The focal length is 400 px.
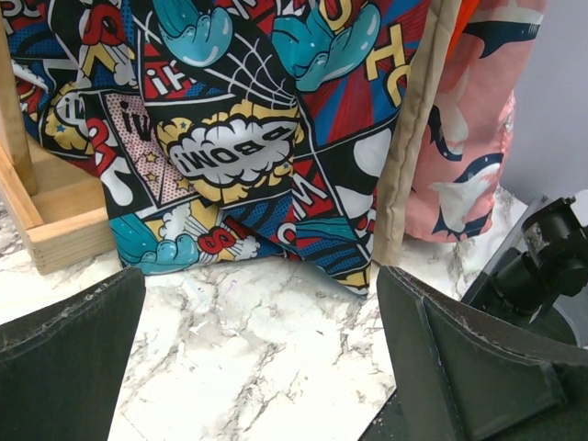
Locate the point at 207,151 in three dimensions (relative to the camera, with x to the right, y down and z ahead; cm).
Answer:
(-7.8, -6.2, 35.5)

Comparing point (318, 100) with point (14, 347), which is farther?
point (318, 100)

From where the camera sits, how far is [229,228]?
1.439 feet

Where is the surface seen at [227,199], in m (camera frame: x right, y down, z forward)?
(-0.067, -0.021, 0.396)

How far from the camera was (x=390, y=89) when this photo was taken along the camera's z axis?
0.996 ft

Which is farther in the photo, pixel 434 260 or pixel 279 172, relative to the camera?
pixel 434 260

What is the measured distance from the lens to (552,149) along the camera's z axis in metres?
0.723

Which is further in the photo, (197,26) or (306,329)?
(306,329)

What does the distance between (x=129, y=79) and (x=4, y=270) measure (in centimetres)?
21.8

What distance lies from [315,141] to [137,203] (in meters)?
0.183

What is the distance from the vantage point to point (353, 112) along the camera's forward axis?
0.317 meters

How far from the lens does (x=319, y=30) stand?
0.947 ft

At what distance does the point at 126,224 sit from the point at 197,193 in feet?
0.267

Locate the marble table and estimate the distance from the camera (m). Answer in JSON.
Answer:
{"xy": [256, 340], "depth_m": 0.394}

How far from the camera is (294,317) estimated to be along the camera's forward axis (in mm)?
425

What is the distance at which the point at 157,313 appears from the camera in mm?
378

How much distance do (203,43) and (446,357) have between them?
0.300 metres

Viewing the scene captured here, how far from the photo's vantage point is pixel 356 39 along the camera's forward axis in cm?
29.0
